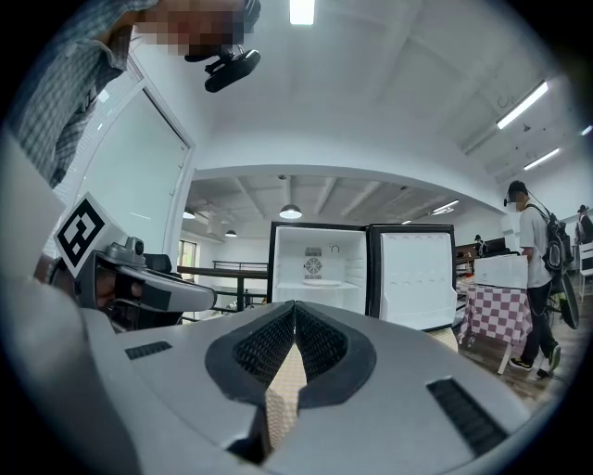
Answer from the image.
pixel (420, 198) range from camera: 11.3 ft.
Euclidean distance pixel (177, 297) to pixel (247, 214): 16.8 ft.
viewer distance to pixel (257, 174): 5.2 ft.
